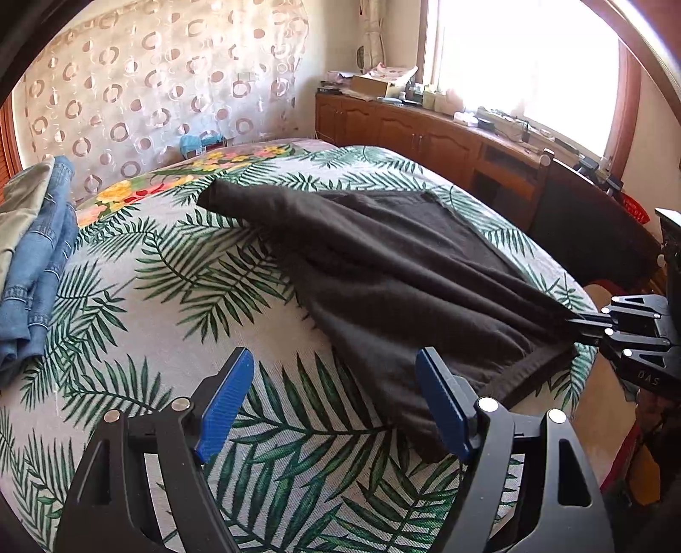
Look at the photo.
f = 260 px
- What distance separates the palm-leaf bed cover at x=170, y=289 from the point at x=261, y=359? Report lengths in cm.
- About 10.1 centimeters
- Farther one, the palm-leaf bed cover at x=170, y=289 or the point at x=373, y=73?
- The point at x=373, y=73
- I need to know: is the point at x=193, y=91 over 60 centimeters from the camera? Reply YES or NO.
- YES
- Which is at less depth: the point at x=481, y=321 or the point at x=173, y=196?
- The point at x=481, y=321
